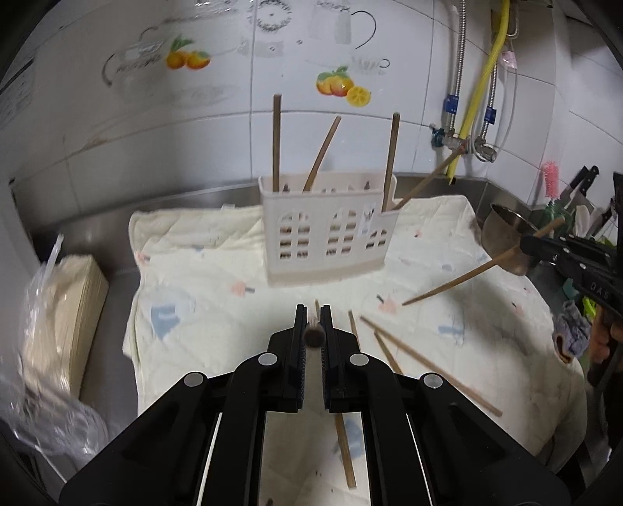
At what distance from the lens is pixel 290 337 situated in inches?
3.74

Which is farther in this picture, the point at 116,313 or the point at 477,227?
the point at 477,227

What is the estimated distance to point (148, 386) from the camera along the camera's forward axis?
7.48 inches

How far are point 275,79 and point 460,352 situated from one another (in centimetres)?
46.1

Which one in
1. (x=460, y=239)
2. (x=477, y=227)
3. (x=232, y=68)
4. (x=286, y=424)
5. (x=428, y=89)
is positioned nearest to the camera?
(x=286, y=424)

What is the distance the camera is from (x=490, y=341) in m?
0.26

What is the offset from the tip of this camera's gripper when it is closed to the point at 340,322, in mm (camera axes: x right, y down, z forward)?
(33, 56, 164)

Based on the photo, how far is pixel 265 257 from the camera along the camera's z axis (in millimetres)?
372

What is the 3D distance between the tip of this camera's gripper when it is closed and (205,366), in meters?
0.18

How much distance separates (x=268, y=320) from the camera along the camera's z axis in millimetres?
290

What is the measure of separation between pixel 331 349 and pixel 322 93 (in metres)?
0.37

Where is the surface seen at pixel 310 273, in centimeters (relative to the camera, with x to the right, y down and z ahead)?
(-0.5, 3.1, 33.8)

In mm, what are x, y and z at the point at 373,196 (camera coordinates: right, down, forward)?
(74, -68, 285)

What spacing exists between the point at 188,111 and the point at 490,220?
1.993ft

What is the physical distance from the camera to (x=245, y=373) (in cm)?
7.1

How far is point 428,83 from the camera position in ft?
1.14

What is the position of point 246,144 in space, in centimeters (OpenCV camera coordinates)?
(-10.3, -16.3, 33.2)

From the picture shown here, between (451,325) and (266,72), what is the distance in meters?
0.45

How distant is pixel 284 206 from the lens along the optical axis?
264 mm

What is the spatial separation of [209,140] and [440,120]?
455 millimetres

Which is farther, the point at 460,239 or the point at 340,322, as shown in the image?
the point at 460,239

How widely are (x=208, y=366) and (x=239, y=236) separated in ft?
0.67

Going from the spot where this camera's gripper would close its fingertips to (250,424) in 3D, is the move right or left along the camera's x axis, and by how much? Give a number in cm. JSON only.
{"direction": "left", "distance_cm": 1.7}

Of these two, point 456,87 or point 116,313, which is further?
point 456,87

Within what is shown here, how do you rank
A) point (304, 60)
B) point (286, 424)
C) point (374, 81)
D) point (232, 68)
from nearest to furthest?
point (286, 424)
point (232, 68)
point (304, 60)
point (374, 81)

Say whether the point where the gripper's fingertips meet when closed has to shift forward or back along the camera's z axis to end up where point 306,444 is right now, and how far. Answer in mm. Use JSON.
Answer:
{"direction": "forward", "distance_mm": 42}

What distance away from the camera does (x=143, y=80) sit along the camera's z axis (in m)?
0.20
